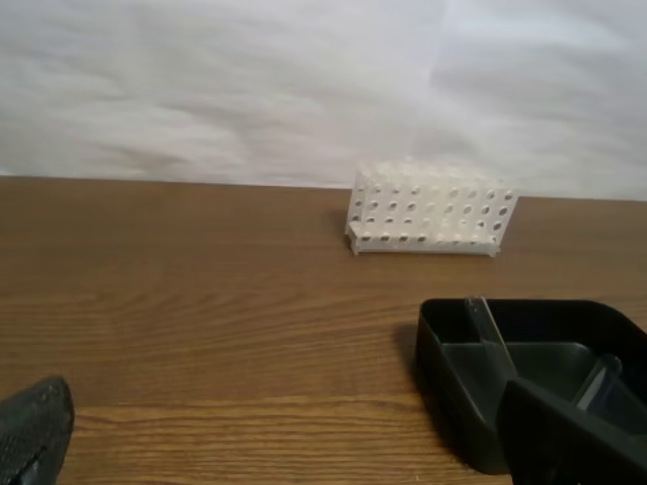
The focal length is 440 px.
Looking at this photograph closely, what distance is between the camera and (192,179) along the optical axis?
614mm

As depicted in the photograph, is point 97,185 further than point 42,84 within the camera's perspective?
Yes

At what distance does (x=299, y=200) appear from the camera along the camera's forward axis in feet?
2.011

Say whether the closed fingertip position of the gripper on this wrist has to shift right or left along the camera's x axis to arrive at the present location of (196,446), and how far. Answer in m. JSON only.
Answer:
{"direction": "left", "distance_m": 0.071}

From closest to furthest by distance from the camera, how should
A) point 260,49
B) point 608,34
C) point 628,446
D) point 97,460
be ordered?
point 628,446 < point 97,460 < point 260,49 < point 608,34

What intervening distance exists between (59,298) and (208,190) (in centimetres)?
27.4

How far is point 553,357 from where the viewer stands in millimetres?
394

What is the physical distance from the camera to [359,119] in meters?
0.621

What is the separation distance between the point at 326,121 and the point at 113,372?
1.426 feet

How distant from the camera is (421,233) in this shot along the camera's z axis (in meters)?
0.513

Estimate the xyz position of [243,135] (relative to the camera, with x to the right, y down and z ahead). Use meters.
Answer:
(-0.112, -0.148, 0.598)

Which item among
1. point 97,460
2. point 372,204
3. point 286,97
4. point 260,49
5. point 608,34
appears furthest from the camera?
point 608,34

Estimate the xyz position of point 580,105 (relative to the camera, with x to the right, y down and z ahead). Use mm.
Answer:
(376, -202, 680)

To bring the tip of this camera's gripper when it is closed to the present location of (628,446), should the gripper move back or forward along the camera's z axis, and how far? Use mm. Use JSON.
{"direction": "back", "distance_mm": 25}

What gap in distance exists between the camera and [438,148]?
66.9 centimetres

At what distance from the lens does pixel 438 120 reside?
646mm

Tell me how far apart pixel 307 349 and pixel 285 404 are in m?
0.060

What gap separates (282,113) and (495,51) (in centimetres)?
29.9

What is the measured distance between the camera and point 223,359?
33.5cm

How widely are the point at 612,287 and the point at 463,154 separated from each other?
270 mm

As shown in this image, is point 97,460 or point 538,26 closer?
point 97,460

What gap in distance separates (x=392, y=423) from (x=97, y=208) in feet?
1.380

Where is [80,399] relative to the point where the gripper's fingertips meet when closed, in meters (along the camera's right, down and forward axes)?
(-0.157, 0.071, 0.186)

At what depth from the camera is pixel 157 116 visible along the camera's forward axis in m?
0.561

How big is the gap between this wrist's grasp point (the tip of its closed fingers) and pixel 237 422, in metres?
0.215

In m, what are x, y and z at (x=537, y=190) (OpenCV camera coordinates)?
(0.345, -0.085, 0.745)

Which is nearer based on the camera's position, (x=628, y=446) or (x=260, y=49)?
(x=628, y=446)
